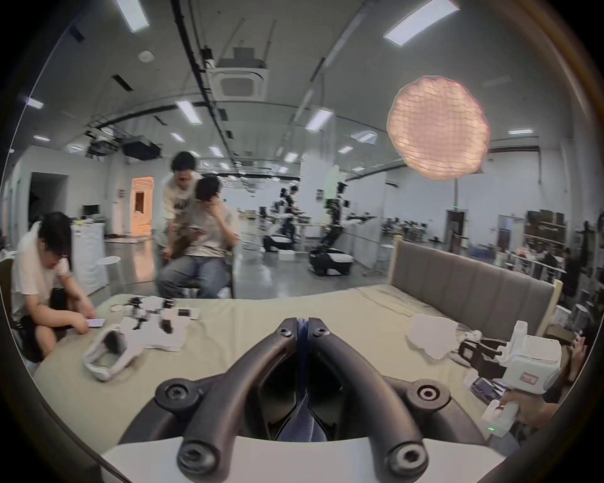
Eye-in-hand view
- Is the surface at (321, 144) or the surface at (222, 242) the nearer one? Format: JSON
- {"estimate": "surface at (222, 242)"}
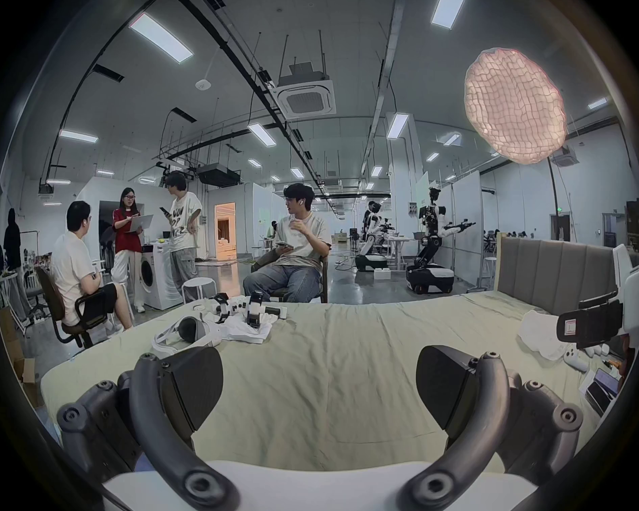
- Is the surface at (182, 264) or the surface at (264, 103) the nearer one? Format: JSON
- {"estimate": "surface at (182, 264)"}
